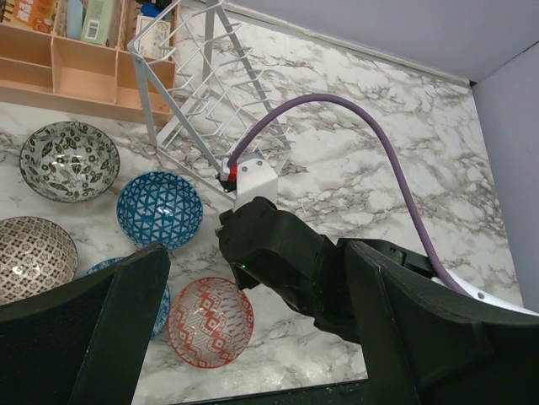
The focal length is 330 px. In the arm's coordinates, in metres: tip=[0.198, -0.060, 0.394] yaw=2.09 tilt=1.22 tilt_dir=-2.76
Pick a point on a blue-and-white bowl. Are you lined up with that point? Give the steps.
Blue-and-white bowl: pixel (160, 206)
Where the gripper would land if lowered vertically: (177, 294)
Gap right in the picture ~ -0.032 m
Gap up in the picture ~ 0.130 m
Picture right, in the arm's axes = (cos(yaw), sin(yaw)) = (cos(2.09), sin(2.09)) = (-0.496, 0.868)
Picture up, in the arm's axes = (-sin(yaw), cos(yaw)) = (-0.868, -0.496)
Move = gap right * picture right + gap up * picture up = -0.032 * (-0.496, 0.868) + 0.130 * (-0.868, -0.496) = (-0.097, -0.092) m
Target = tip + move = (0.198, -0.060) + (-0.097, -0.092) = (0.101, -0.152) m
Length of the move = sqrt((-0.097)**2 + (-0.092)**2) = 0.134 m
Lined up (within 0.02 m)? 0.134 >= 0.02, so no
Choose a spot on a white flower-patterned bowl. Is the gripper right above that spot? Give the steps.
White flower-patterned bowl: pixel (68, 160)
Where the gripper would land if lowered vertically: (177, 294)
Gap right in the picture ~ -0.166 m
Gap up in the picture ~ 0.187 m
Picture right, in the arm's axes = (cos(yaw), sin(yaw)) = (cos(2.09), sin(2.09)) = (-0.496, 0.868)
Picture up, in the arm's axes = (-sin(yaw), cos(yaw)) = (-0.868, -0.496)
Move = gap right * picture right + gap up * picture up = -0.166 * (-0.496, 0.868) + 0.187 * (-0.868, -0.496) = (-0.080, -0.237) m
Target = tip + move = (0.198, -0.060) + (-0.080, -0.237) = (0.118, -0.297) m
Length of the move = sqrt((-0.080)**2 + (-0.237)**2) = 0.250 m
Lined up (within 0.02 m)? 0.250 >= 0.02, so no
